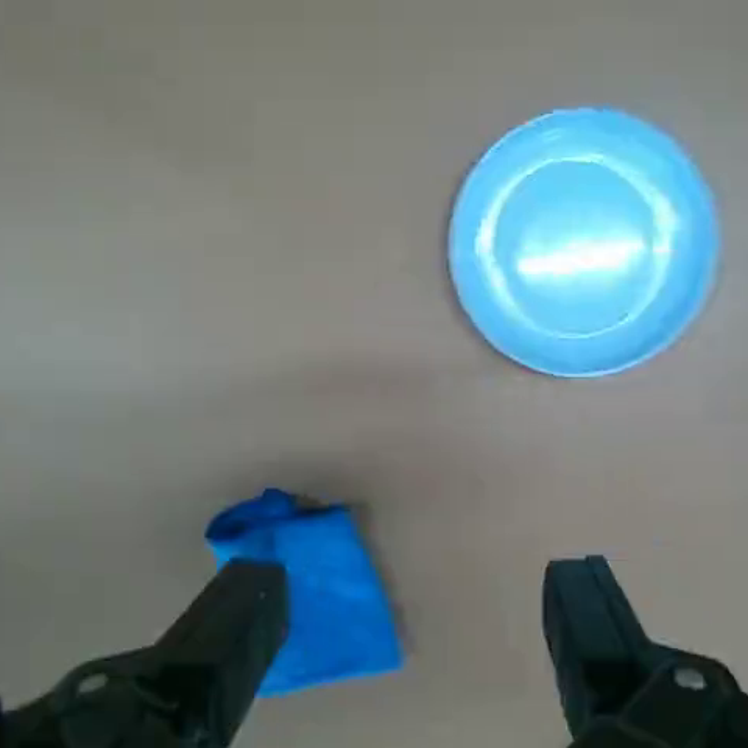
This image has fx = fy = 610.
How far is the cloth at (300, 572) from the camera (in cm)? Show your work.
Real size ≈ 16.6 cm
Endpoints: (274, 489), (336, 682)
Size in the image = √((336 - 274)² + (682 - 489)²) = 203 px
Distance = focal length · real size / size in the image = 610 · 16.6 / 203 = 49.9 cm
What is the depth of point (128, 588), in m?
0.502
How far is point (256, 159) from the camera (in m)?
0.469
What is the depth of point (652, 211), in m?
0.465
